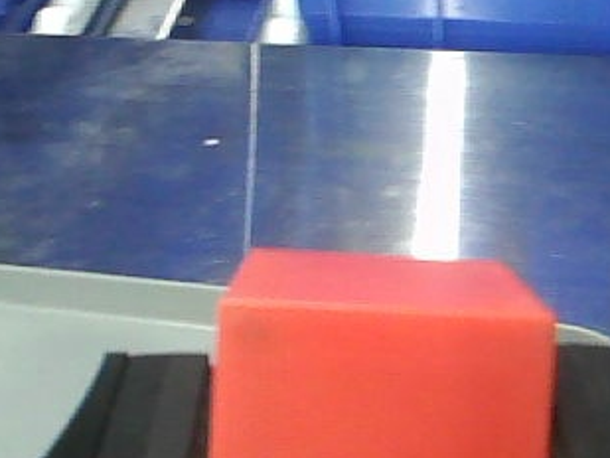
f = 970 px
<question>Give me the range from the camera to the point at (184, 151).</question>
<answer>521 millimeters</answer>
<question>Let me know the depth of the point at (575, 259).</question>
<answer>433 millimeters</answer>
<question>Check whether the point at (32, 326) lies at a greater depth than the point at (97, 453). True or false?</question>
<answer>true</answer>
<question>Estimate the distance between the camera and the point at (354, 101).</question>
<answer>543 millimeters</answer>
